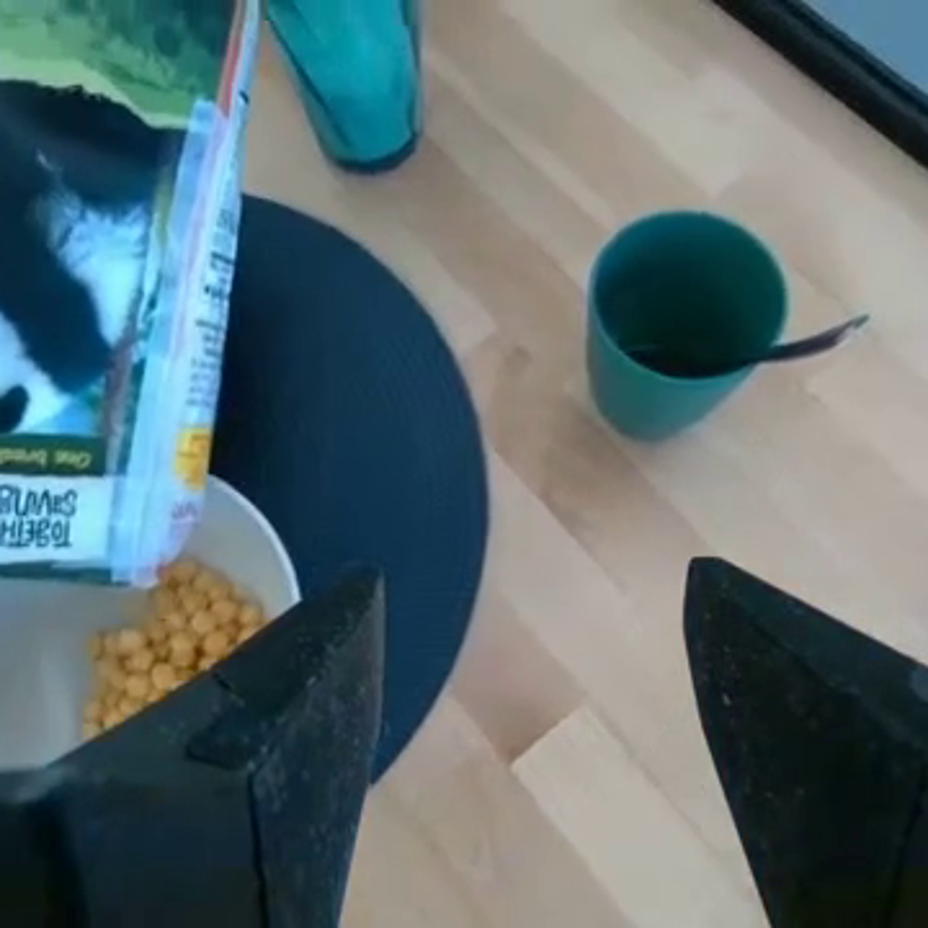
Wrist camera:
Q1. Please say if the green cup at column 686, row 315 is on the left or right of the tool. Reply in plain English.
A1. The green cup at column 686, row 315 is positioned to the gripper's right.

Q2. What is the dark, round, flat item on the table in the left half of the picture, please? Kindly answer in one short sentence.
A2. It is a dark blue round placemat.

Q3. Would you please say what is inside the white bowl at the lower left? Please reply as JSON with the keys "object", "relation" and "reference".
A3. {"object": "small round yellow cereal-like balls", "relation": "in", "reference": "white bowl"}

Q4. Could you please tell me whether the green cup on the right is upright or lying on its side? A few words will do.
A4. Standing upright

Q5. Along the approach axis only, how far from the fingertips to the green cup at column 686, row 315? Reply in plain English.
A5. Only counting the approach direction, the green cup at column 686, row 315 is forward of the fingertip plane by 11.9 inches.

